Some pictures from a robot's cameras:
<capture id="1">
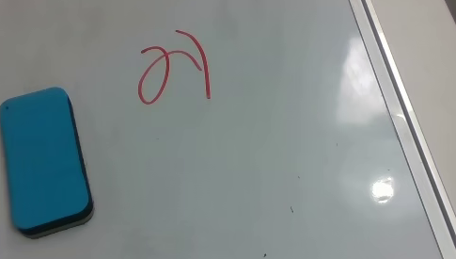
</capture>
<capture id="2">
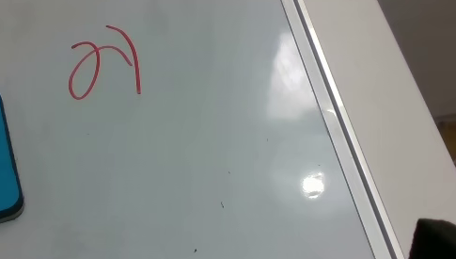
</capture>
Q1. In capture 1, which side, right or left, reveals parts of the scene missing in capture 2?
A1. Left.

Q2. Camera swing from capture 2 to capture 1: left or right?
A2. Left.

